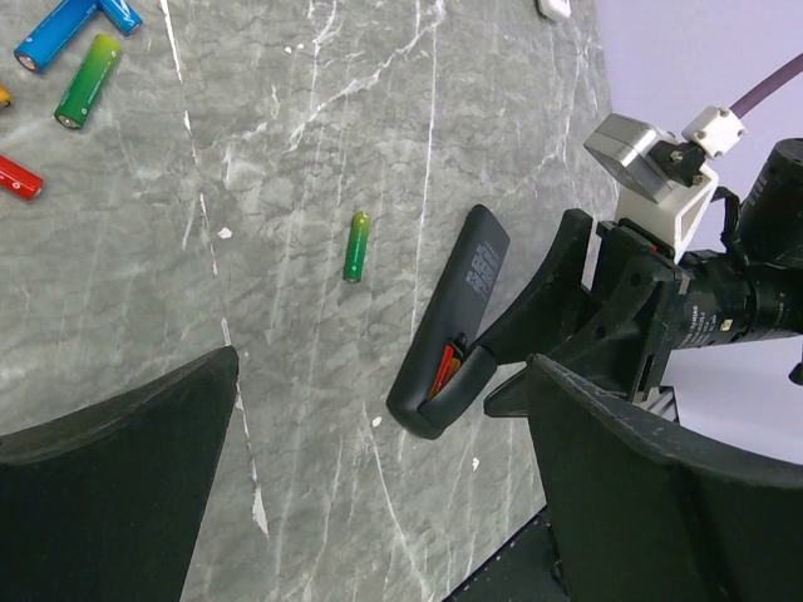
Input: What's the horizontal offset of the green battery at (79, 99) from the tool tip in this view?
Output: Left by 12.6 centimeters
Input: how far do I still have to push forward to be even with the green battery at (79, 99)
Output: 10.7 centimeters
